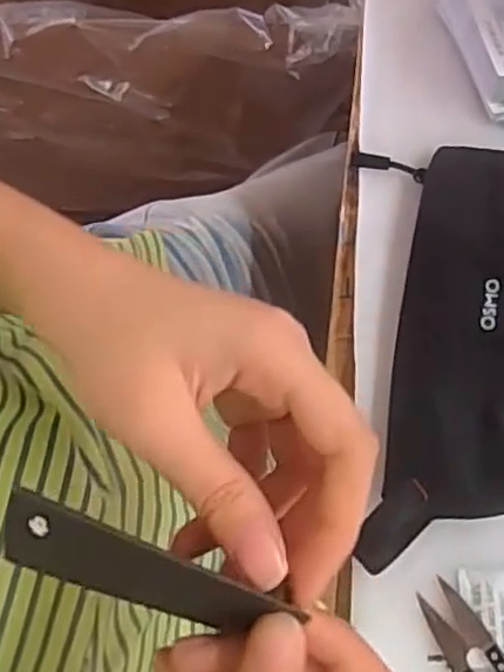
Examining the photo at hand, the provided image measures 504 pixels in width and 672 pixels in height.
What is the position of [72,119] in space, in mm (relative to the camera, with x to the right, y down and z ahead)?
(-197, -244, 790)

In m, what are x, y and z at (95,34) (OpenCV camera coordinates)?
(-0.149, -0.288, 0.658)

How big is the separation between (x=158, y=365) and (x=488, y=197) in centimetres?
21.7

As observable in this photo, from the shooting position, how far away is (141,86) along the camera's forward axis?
0.713 m

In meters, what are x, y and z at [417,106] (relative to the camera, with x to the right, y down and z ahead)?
(0.102, -0.142, 0.412)

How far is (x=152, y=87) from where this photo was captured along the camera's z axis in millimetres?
714

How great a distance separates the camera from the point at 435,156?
0.397m

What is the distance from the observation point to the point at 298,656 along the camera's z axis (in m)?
0.229

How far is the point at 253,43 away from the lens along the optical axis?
2.046 feet

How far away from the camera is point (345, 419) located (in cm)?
22.2

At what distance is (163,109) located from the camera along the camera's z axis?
0.750 m

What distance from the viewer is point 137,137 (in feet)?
2.668

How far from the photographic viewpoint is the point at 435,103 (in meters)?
0.408

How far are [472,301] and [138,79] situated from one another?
48.5 cm
